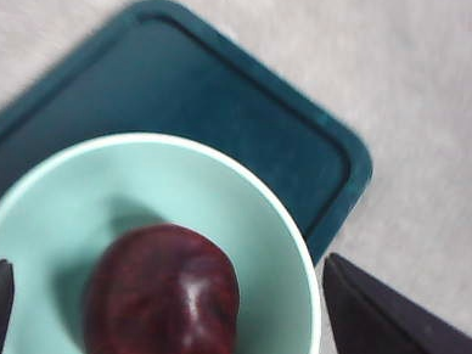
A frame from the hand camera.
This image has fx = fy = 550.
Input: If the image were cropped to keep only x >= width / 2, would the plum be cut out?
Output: Yes
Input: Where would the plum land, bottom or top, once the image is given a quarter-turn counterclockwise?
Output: Bottom
